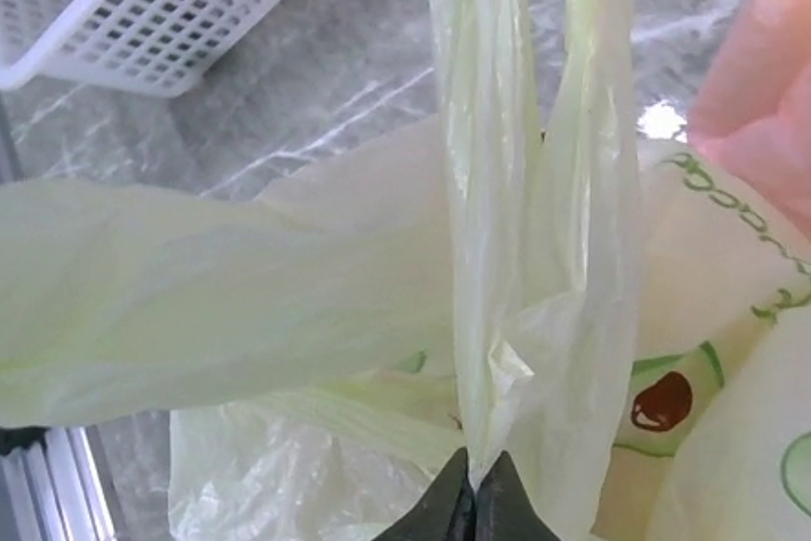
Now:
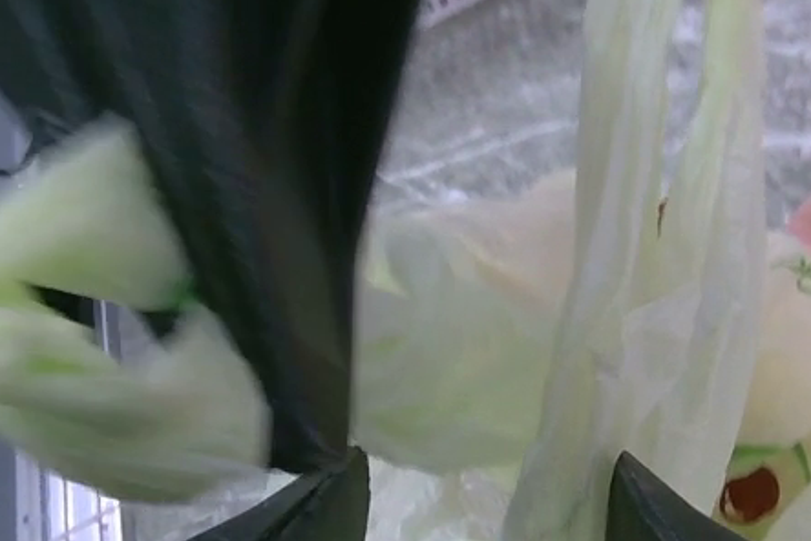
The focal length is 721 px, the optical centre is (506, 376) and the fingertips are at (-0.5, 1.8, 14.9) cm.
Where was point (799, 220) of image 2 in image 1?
[698, 115]
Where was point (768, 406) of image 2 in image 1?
[666, 316]
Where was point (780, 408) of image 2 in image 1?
[680, 316]
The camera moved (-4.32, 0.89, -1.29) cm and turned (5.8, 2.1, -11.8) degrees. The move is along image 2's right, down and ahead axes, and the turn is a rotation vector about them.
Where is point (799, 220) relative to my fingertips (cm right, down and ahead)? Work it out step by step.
Match in image 1: (698, 115)
Lens distortion: small
Corrected for the turn = (698, 115) rotated by (-5.8, -2.1, 11.8) degrees = (705, 236)
Disparity in x = 705 − 799 = -94 px
Pixels from centre = 705 − 506 = 199 px
Depth = (focal length × move right − pixels from centre × move ahead) ÷ disparity = (721 × (-4.32) − 199 × (-1.29)) ÷ (-94) = (-3114.72 − (-256.71)) ÷ (-94) = -2858.01 ÷ (-94) = 30.4 cm
Right of the camera = (x − centre x) × depth ÷ focal length = (799 − 506) × 30.4 ÷ 721 = 12.4 cm
Down from the camera = (y − centre y) × depth ÷ focal length = (220 − 376) × 30.4 ÷ 721 = -6.6 cm
From the fingertips = (right, down, depth) − fingertips = (12.4, -6.6, 30.4) − (-0.5, 1.8, 14.9) = (12.9, -8.4, 15.5) cm
Between the fingers? no
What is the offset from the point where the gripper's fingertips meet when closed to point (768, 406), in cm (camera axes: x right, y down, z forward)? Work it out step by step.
Match in image 1: (666, 316)
Lens distortion: small
Corrected for the turn = (666, 316) rotated by (-5.8, -2.1, 11.8) degrees = (640, 420)
Disparity in x = 640 − 768 = -128 px
Pixels from centre = 640 − 506 = 134 px
Depth = (focal length × move right − pixels from centre × move ahead) ÷ disparity = (721 × (-4.32) − 134 × (-1.29)) ÷ (-128) = (-3114.72 − (-172.86)) ÷ (-128) = -2941.86 ÷ (-128) = 23.0 cm
Right of the camera = (x − centre x) × depth ÷ focal length = (768 − 506) × 23.0 ÷ 721 = 8.4 cm
Down from the camera = (y − centre y) × depth ÷ focal length = (406 − 376) × 23.0 ÷ 721 = 1.0 cm
From the fingertips = (right, down, depth) − fingertips = (8.4, 1.0, 23.0) − (-0.5, 1.8, 14.9) = (8.9, -0.8, 8.1) cm
Between the fingers? no
